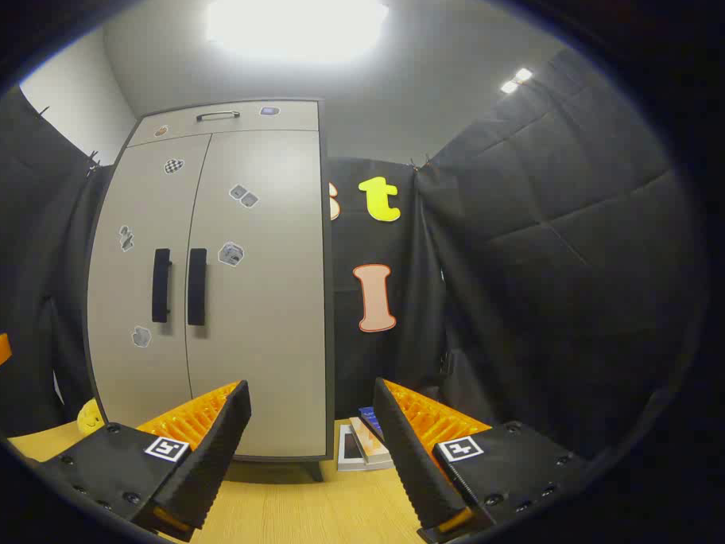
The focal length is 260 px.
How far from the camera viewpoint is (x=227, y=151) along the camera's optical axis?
451 mm

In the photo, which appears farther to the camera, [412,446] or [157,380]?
[157,380]

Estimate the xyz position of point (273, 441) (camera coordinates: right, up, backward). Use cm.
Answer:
(-14.7, -35.6, -35.5)

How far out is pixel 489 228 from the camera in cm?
81.7

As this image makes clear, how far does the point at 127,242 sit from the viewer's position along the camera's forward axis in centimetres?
35.8

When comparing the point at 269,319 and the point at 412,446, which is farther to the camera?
the point at 269,319

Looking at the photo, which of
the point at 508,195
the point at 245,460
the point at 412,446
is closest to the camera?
the point at 412,446

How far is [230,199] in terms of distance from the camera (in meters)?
0.432

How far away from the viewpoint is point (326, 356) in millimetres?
415

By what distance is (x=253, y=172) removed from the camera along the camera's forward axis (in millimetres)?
456

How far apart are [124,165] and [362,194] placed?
79.2cm

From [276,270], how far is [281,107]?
0.500 meters

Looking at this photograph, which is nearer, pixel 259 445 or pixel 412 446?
pixel 412 446

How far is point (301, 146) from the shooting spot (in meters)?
0.502

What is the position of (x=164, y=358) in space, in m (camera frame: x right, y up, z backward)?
(-0.367, -0.189, -0.351)

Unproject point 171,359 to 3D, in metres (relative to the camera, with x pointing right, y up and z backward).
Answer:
(-0.351, -0.191, -0.355)

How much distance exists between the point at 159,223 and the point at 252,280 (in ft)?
0.825

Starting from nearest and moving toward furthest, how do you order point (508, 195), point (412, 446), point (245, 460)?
point (412, 446), point (245, 460), point (508, 195)

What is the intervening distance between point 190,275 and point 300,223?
0.230 m

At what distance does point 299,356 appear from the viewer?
0.407m

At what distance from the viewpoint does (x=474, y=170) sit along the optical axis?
2.803ft

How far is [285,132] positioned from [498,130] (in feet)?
2.623

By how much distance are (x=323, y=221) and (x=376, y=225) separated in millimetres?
493
